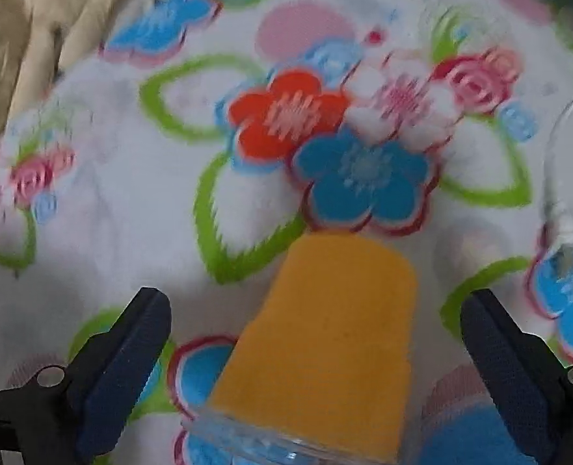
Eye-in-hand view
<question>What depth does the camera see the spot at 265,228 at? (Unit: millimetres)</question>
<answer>187 millimetres from the camera.</answer>
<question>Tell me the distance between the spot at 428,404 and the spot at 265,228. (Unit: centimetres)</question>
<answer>Roughly 11 centimetres in a straight line.</answer>
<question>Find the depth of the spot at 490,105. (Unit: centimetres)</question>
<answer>It's about 21 centimetres away.</answer>
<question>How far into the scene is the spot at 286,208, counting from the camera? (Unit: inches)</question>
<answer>7 inches, roughly.</answer>
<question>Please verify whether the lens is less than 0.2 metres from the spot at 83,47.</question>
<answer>no</answer>
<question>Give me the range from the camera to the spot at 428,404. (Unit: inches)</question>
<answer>It's roughly 6 inches from the lens.</answer>
